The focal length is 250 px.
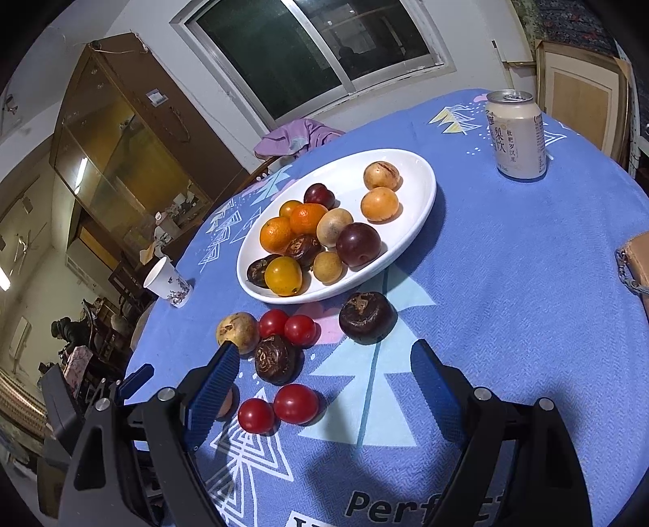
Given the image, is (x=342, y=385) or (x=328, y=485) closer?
(x=328, y=485)

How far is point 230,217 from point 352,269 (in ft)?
1.479

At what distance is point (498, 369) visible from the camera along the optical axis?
11.8 cm

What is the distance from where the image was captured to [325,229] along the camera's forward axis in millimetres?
242

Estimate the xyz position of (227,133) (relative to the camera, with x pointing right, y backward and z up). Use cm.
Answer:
(-59.9, -125.0, 86.3)

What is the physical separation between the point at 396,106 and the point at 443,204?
116.5cm

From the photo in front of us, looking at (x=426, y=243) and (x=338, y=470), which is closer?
(x=338, y=470)

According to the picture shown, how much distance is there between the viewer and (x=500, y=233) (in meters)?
0.175

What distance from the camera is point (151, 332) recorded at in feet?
1.375

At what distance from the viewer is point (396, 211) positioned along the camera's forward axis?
25.1 centimetres

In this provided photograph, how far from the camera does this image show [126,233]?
4.873ft

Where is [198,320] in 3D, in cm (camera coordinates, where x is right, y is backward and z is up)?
(-19.5, -34.4, -6.8)

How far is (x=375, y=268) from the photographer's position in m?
0.182

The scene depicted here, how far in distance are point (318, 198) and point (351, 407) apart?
0.239 metres

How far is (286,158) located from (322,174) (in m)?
1.148

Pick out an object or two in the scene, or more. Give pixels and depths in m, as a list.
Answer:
- yellow-orange tomato (283, 276): 0.228 m

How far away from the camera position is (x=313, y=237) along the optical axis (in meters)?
0.266

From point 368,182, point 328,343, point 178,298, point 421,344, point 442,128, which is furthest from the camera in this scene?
point 178,298
